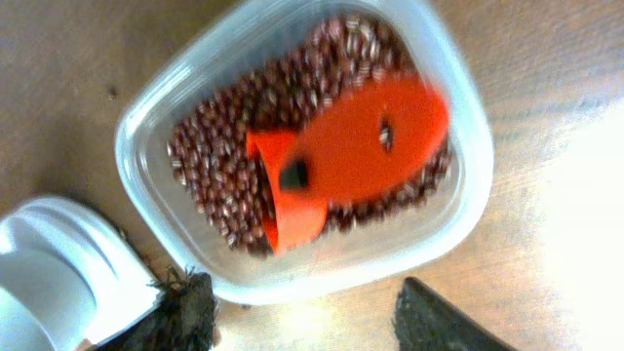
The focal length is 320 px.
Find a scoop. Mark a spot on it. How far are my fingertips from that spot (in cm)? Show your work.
Where the fingertips would meet: pixel (308, 291), depth ≈ 9.5 cm
Scoop: pixel (369, 141), depth ≈ 11.7 cm
Ahead = object depth − fingertip depth = 11.7 − 9.5 = 2.2 cm
Right of the fingertips ≈ 2.2 cm
Down from the fingertips ≈ -4.7 cm
Straight-line distance = √(ahead² + right² + down²) = √(2.2² + 2.2² + (-4.7)²) = 5.6 cm
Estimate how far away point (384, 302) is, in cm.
23.4
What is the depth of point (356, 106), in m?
0.120
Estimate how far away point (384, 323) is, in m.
0.241
